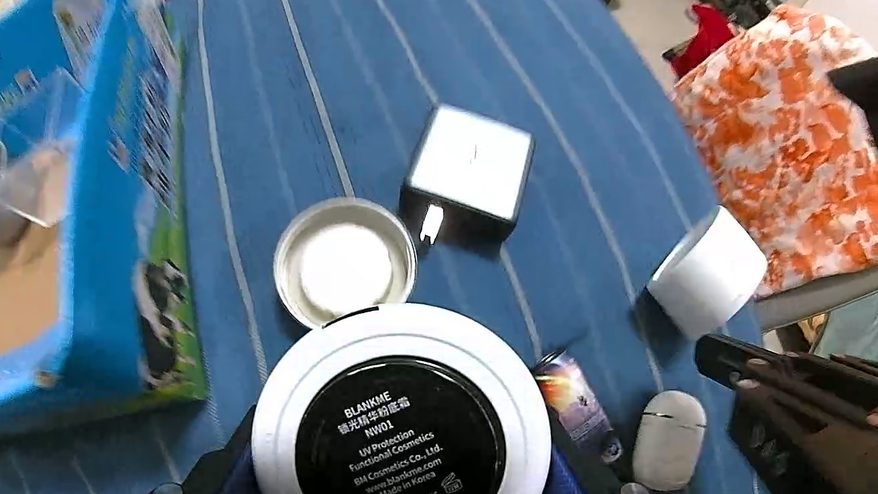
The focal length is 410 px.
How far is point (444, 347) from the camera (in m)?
0.092
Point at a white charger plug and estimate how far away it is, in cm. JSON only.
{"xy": [466, 179], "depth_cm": 19.1}
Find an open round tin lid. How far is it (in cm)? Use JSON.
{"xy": [346, 263], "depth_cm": 19.3}
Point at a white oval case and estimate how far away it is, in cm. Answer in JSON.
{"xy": [669, 438], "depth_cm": 18.1}
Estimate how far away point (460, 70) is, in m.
0.239
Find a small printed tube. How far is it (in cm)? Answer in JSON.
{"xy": [577, 407], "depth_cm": 19.2}
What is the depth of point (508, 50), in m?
0.245
